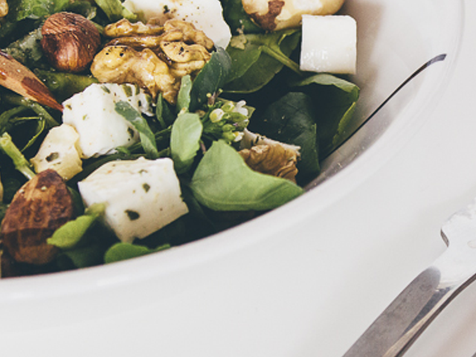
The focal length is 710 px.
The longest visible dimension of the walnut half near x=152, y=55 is 3.1 cm.
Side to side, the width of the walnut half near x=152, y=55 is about 1.9 cm.
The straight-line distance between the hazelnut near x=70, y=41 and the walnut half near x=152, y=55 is 2.0 cm.
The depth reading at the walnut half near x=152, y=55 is 18.0 cm.
